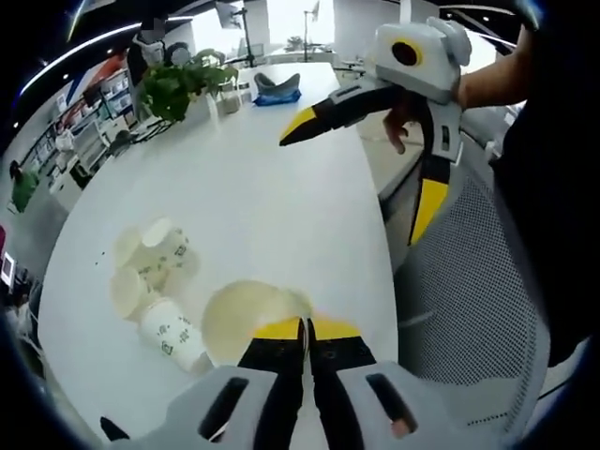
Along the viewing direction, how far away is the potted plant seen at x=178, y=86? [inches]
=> 16.0
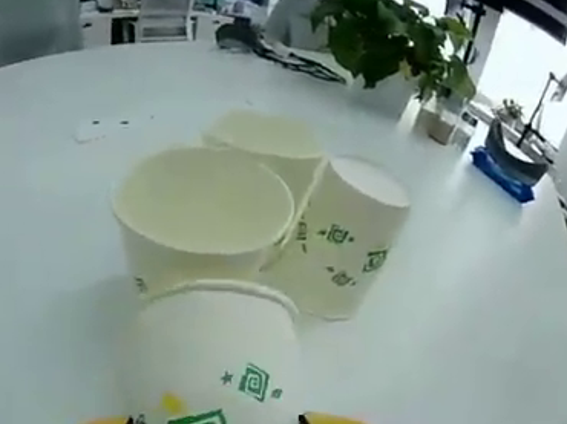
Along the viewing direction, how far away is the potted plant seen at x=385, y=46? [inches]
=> 22.5
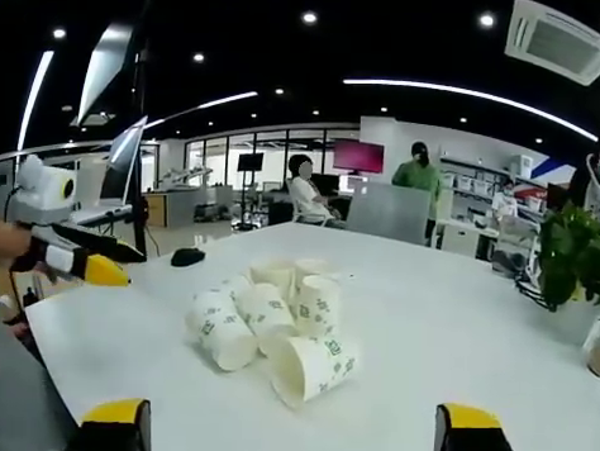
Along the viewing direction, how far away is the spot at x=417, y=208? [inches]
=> 52.5
